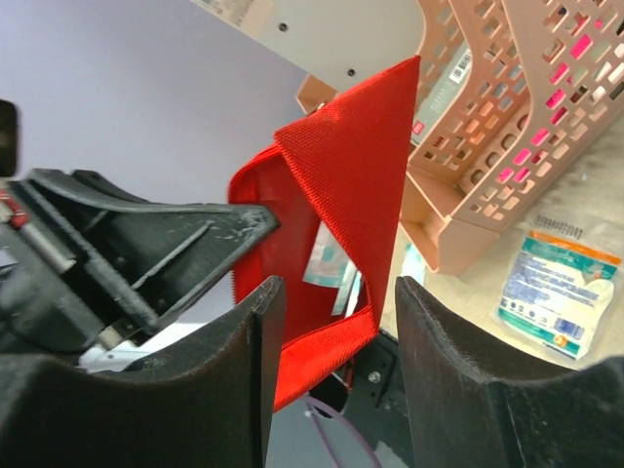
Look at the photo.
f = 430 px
Query: For this image, determine the depth of point (60, 284). Answer in centimeters. Use a full sentence.
Result: Relative to the camera, point (60, 284) sits at a depth of 20.7 cm.
Query: From point (192, 152), how far is point (592, 222), in centimeters? Use a full sentence.
Result: Going straight from point (192, 152) to point (592, 222) covers 55.7 cm.
Query: Which of point (592, 222) or point (157, 24) is the shorter distance from the camera? Use a full sentence.
Result: Between point (592, 222) and point (157, 24), the one more in the foreground is point (592, 222).
Query: Which of these is closer to the viewer: point (70, 157) or point (253, 305)? Use a full sentence.
Result: Looking at point (70, 157) and point (253, 305), the camera sits closer to point (253, 305).
